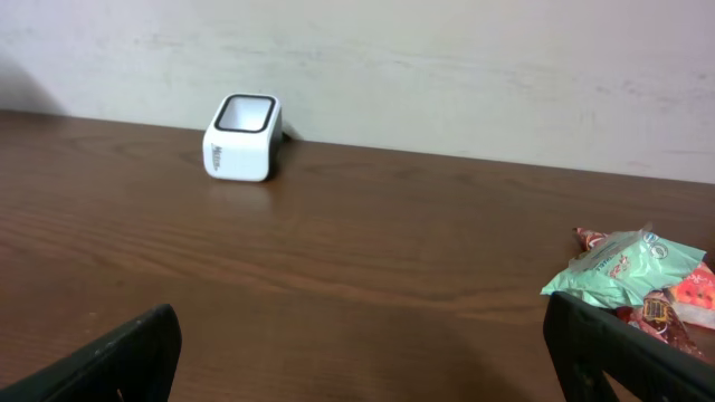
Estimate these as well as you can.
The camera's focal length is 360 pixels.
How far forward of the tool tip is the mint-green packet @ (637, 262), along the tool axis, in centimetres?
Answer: About 19.7 cm
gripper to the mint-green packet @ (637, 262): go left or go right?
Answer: Right
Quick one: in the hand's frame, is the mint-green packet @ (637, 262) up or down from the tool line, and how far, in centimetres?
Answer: Down by 11.3 cm
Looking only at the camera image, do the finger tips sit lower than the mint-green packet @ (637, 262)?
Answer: Yes
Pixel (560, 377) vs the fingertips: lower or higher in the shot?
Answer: Lower
